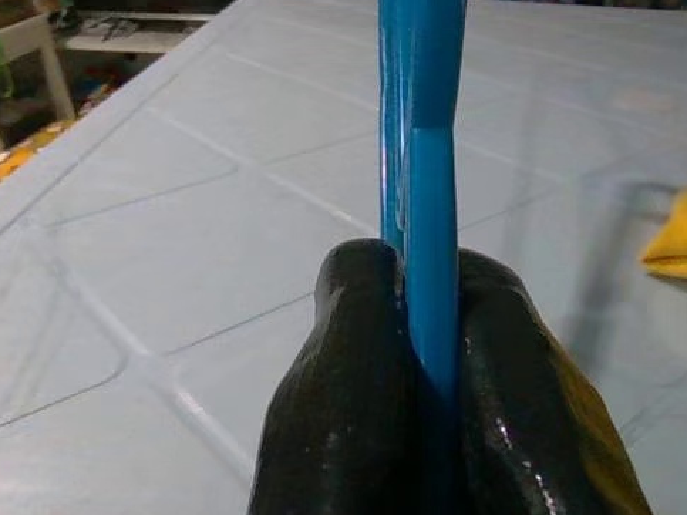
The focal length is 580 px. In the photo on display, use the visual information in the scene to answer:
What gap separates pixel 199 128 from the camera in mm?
353

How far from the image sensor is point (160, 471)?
16.2 centimetres

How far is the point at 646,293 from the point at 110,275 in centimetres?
21.2

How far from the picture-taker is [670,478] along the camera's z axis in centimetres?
15.8

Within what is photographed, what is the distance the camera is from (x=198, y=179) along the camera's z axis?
0.982 feet

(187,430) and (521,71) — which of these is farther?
(521,71)

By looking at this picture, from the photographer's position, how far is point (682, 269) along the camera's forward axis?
21.1cm

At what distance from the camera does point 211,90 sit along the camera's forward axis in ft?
1.347

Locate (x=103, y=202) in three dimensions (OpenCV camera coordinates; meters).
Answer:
(-0.113, -0.026, 0.280)

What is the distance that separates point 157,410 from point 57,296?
2.85 inches

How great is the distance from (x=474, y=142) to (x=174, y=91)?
21.1 centimetres

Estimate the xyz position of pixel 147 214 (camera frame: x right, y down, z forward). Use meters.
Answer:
(-0.090, -0.020, 0.272)

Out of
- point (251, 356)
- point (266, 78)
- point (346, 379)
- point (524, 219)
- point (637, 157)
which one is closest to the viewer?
point (346, 379)

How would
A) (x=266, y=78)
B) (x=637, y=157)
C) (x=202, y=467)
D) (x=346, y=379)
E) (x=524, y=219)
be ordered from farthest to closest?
(x=266, y=78) > (x=637, y=157) > (x=524, y=219) > (x=202, y=467) > (x=346, y=379)

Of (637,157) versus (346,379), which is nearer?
(346,379)

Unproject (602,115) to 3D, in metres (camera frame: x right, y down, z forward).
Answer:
(0.180, -0.099, 0.389)

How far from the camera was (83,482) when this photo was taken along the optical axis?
159 mm

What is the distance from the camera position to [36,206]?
0.899 feet

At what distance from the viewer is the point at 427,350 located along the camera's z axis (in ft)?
0.221

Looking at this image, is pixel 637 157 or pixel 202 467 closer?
pixel 202 467

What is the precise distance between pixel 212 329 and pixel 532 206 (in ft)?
0.544

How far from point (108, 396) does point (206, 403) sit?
3.0 centimetres
